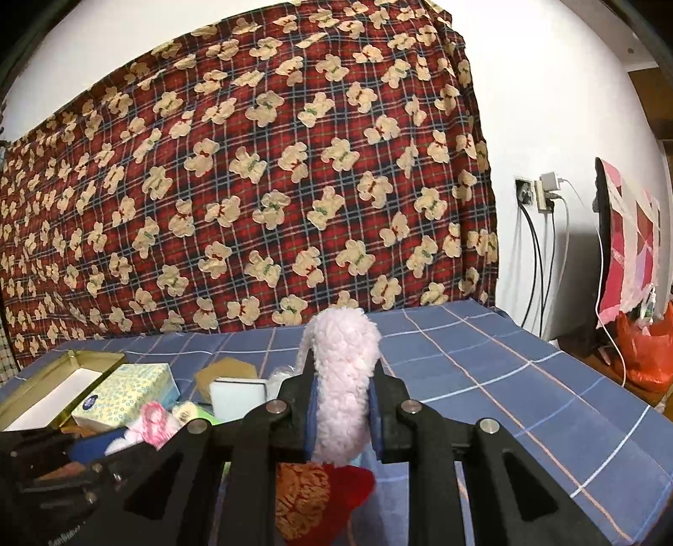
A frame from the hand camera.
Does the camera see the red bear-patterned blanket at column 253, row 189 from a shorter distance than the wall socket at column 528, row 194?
yes

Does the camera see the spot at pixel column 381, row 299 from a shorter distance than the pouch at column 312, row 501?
no

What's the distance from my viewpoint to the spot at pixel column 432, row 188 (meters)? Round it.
I'd say 0.51 meters.

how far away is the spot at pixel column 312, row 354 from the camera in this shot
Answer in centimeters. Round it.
Its depth is about 11 centimeters.

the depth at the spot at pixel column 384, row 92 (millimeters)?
461 millimeters.

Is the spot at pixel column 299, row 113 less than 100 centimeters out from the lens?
yes

